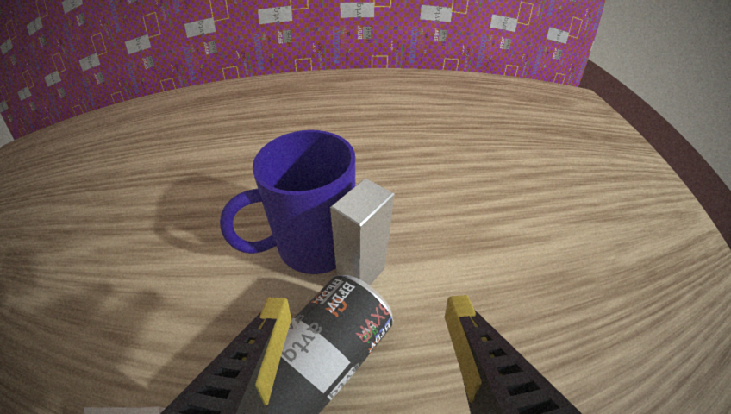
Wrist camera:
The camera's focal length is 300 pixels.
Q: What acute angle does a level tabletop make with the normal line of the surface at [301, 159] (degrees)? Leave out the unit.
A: 0
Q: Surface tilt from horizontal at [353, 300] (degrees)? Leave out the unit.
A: 5
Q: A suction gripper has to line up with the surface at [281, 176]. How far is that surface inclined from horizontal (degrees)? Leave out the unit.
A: 90
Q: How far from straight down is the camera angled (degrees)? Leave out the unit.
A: 43
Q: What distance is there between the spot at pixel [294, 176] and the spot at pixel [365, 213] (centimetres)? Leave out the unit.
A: 10
